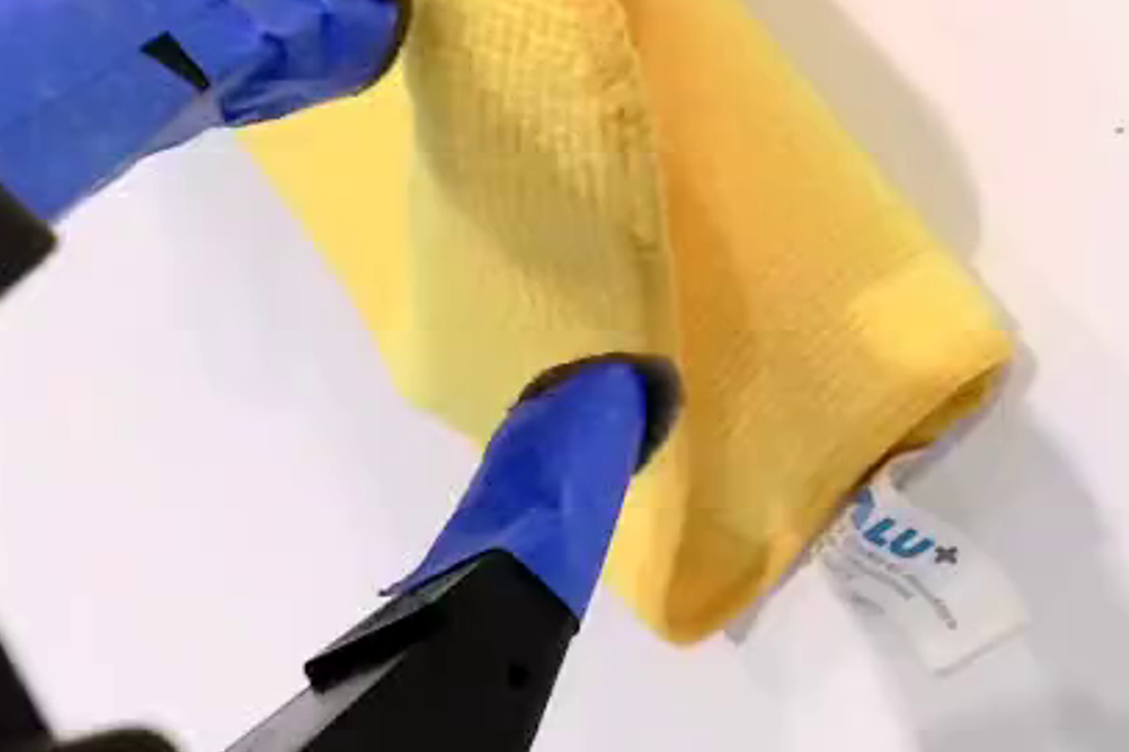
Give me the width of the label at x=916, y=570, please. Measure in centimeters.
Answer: Approximately 2.9cm
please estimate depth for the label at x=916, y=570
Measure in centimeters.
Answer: Approximately 19.0cm
